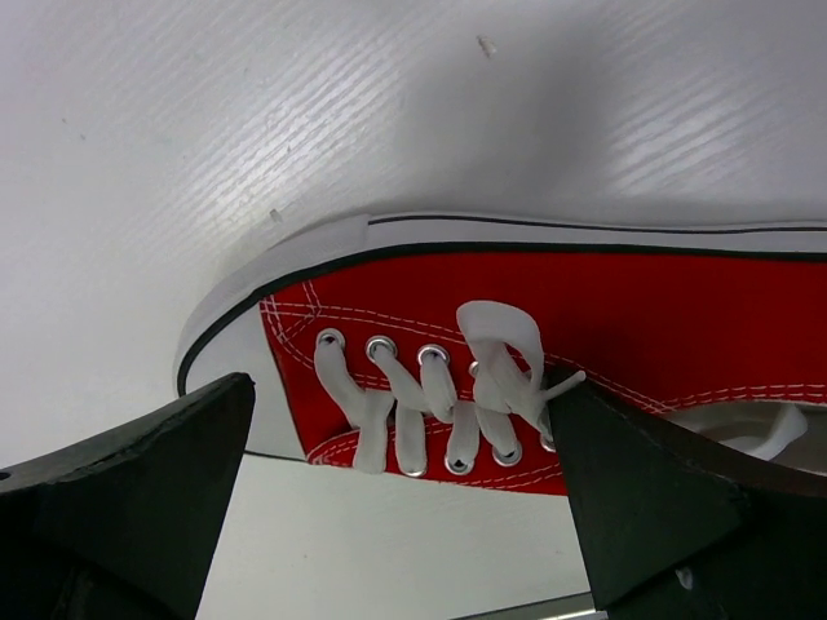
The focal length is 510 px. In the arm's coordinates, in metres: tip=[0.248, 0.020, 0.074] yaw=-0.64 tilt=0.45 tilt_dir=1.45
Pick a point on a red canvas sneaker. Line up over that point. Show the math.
Red canvas sneaker: at (397, 339)
Going straight down, the gripper lands at: (399, 377)
Error right in the picture ~ -0.002 m
Error up in the picture ~ 0.011 m
Picture right, in the arm's axes = (cos(yaw), sin(yaw)) = (cos(-0.64), sin(-0.64)) = (0.802, -0.597)
Picture up, in the arm's axes = (-sin(yaw), cos(yaw)) = (0.597, 0.802)
Move = error right * picture right + error up * picture up = -0.002 * (0.802, -0.597) + 0.011 * (0.597, 0.802) = (0.005, 0.010) m
Goal = tip + move = (0.248, 0.020) + (0.005, 0.010) = (0.253, 0.030) m
Length of the move = sqrt(0.005**2 + 0.010**2) = 0.011 m
Lined up to begin with (within 0.02 m)? 0.011 < 0.02, so yes
